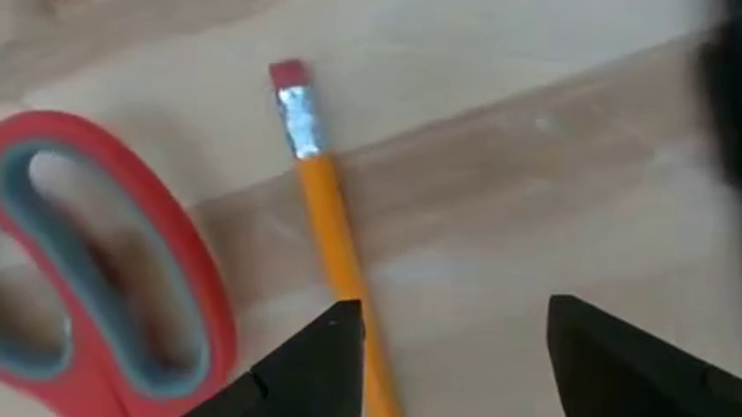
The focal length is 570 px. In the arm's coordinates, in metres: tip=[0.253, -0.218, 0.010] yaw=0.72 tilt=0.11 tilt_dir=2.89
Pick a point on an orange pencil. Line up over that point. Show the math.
Orange pencil: pixel (341, 253)
Spot straight below the gripper: (450, 284)
Offset right in the image ≈ -0.023 m
Offset up in the image ≈ 0.007 m
Image right, in the arm's axes = (cos(yaw), sin(yaw)) = (cos(0.72), sin(0.72)) = (0.752, 0.659)
Image up, in the arm's axes = (-sin(yaw), cos(yaw)) = (-0.659, 0.752)
Move = offset right × image right + offset up × image up = -0.023 × (0.752, 0.659) + 0.007 × (-0.659, 0.752) = (-0.022, -0.010) m
New position = tip + move = (0.253, -0.218) + (-0.022, -0.010) = (0.231, -0.228) m
Length of the move = √((-0.022)² + (-0.010)²) = 0.024 m
Lined up before the move (within 0.02 m)? 0.024 ≥ 0.02, so no
